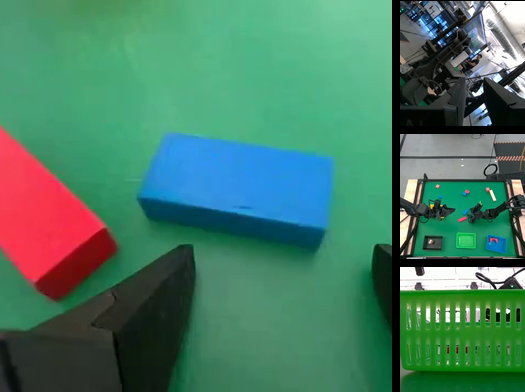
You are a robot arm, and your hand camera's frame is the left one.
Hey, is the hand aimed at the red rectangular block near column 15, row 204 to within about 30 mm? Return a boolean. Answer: false
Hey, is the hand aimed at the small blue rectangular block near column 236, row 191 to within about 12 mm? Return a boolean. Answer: false
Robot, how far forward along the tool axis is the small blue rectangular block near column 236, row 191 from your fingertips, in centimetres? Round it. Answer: 1 cm
